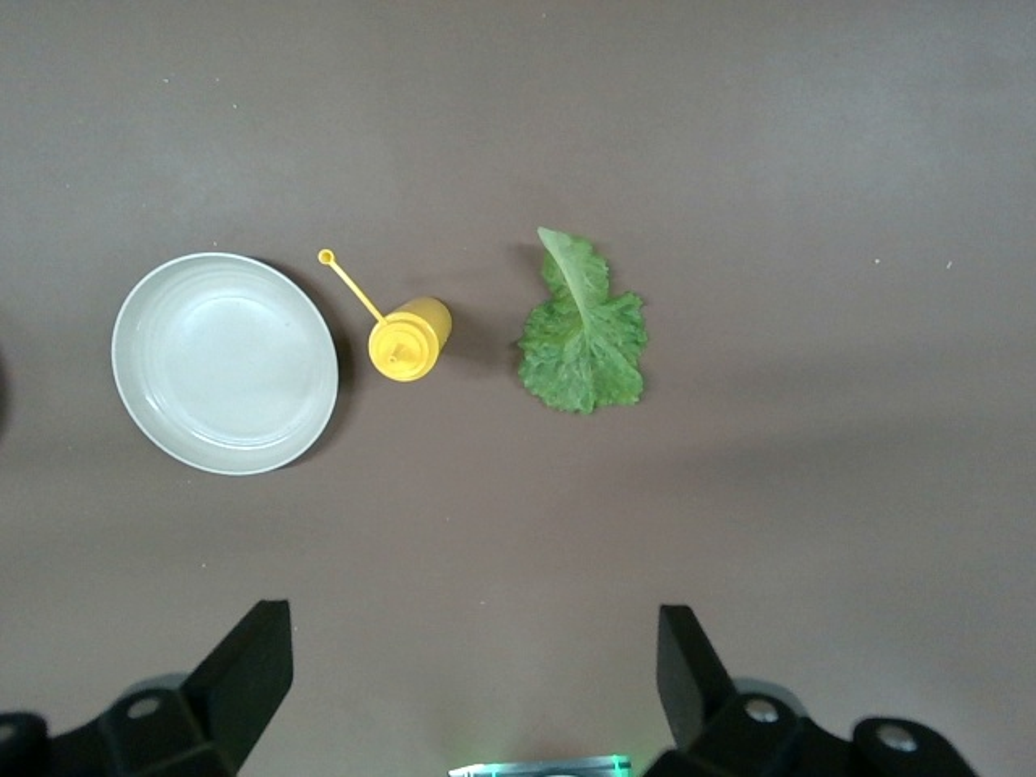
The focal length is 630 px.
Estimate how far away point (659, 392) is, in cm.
57.6
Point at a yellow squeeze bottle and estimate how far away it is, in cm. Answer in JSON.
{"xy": [408, 340], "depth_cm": 41.5}
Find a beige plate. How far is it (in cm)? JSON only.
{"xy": [224, 361], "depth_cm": 56.5}
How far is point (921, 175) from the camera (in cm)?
53.2
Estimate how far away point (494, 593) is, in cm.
62.3
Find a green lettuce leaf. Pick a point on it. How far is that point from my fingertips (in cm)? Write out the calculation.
Where the fingertips would meet: at (480, 619), depth ~ 16.4 cm
Green lettuce leaf: at (583, 334), depth ~ 54.0 cm
Forward = object depth - fingertip depth = 54.0 - 16.4 = 37.6 cm
Right of the fingertips ~ 6.4 cm
Down from the fingertips ~ -10.9 cm
Distance = sqrt(forward**2 + right**2 + down**2) = sqrt(37.6**2 + 6.4**2 + (-10.9)**2) = 39.7 cm
